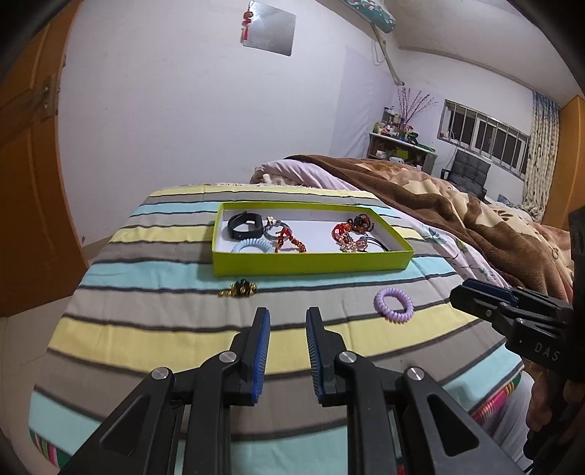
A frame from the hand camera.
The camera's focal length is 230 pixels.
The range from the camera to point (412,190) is 0.79 meters.
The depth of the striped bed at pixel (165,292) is 0.22 meters.
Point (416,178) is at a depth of 0.87 meters.
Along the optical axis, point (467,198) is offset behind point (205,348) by 0.57 meters.
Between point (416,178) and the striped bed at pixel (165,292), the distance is 1.04 meters.
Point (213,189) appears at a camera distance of 0.49 meters.
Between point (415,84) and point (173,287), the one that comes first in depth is point (173,287).
